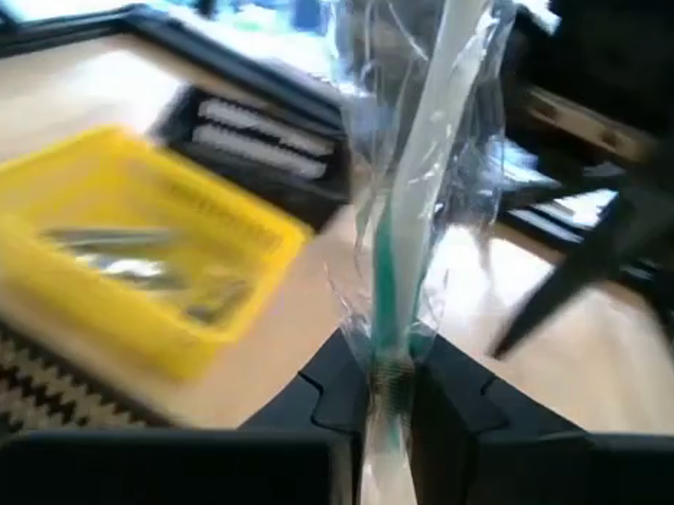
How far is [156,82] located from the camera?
1.639ft

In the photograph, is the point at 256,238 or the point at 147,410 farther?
the point at 256,238

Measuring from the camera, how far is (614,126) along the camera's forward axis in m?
0.146

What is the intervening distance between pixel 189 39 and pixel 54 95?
0.220 meters

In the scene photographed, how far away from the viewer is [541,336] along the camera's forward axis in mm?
415

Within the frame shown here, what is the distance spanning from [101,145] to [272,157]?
0.550 ft

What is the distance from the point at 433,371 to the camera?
0.248 feet

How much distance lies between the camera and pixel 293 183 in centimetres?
34.9

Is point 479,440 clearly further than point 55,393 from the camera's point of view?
No

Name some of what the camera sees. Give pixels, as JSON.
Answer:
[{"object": "wrapped toothbrush", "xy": [414, 179]}]

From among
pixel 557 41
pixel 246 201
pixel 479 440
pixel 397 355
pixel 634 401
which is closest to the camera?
pixel 479 440

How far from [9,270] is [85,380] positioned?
0.328 feet

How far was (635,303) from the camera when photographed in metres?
0.545

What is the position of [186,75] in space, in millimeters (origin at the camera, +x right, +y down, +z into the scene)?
(-175, -205, 541)

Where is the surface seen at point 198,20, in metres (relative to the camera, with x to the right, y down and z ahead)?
(-0.190, -0.316, 0.636)

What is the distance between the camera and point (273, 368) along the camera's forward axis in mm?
279

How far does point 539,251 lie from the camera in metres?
0.549

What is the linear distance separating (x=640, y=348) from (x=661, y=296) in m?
0.123
